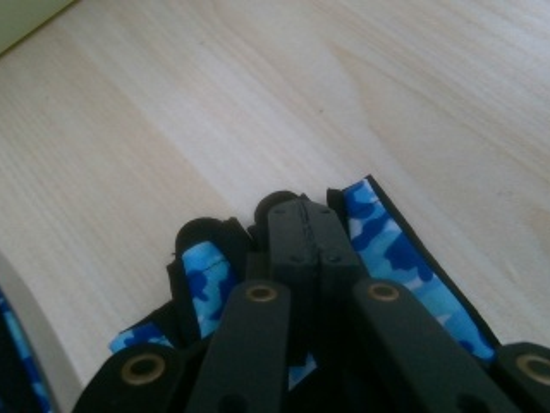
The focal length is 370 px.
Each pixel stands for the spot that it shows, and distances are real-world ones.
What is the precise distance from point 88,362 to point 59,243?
1.59 inches

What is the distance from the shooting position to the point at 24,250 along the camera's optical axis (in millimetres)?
124

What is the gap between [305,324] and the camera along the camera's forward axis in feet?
0.253

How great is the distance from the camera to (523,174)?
0.121m

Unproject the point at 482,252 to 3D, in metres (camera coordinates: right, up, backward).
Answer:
(0.062, -0.014, -0.113)

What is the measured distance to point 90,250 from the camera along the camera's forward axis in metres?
0.122

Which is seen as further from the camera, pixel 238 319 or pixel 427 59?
pixel 427 59

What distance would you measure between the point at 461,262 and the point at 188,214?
8.6 centimetres

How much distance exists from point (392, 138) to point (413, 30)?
0.048 meters

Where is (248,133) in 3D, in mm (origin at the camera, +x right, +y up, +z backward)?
(-9, 26, -133)

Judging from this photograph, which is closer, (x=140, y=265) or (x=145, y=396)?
(x=145, y=396)

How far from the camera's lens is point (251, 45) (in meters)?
0.146

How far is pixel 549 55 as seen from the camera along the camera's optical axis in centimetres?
13.5

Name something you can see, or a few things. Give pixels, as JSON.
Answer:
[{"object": "blue camouflage glove", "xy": [380, 236]}]

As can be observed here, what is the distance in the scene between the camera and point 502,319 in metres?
0.107

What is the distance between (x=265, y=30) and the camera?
14.8 centimetres

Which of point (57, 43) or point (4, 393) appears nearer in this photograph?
point (4, 393)
